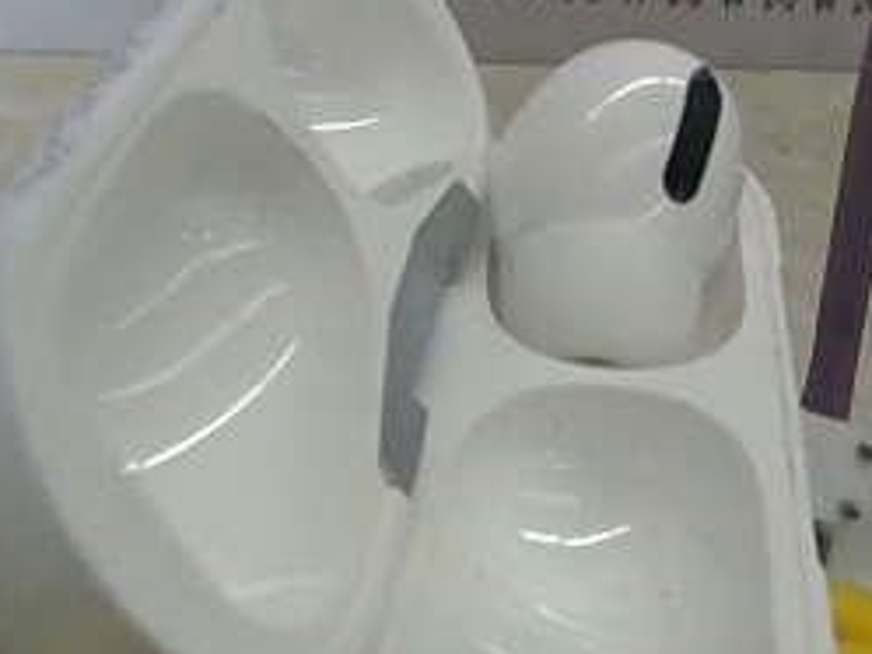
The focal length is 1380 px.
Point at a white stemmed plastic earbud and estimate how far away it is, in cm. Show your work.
Position in the image: (618, 169)
Edges: (492, 204), (737, 204)
Size in pixels = 737 − 492 = 245 px
Physical size ≈ 1.5 cm
Depth = focal length × physical size / size in pixels = 1380 × 1.5 / 245 = 8.4 cm
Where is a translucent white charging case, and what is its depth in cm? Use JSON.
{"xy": [229, 445], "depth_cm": 5.9}
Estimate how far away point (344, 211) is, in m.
0.072
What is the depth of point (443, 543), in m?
0.064
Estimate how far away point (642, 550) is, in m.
0.066
